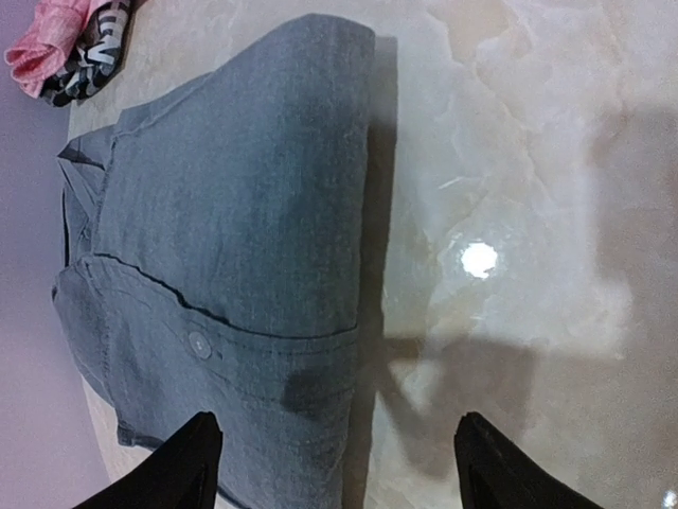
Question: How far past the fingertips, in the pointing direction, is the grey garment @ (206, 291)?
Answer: Projected onto the approach axis, the distance from the fingertips to the grey garment @ (206, 291) comes to 4.9 centimetres.

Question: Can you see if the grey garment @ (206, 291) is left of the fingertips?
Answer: yes

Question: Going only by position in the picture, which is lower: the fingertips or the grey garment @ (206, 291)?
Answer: In the picture, the fingertips appear lower than the grey garment @ (206, 291).

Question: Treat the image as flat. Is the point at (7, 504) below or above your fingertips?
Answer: In the image, the point at (7, 504) is below the fingertips.

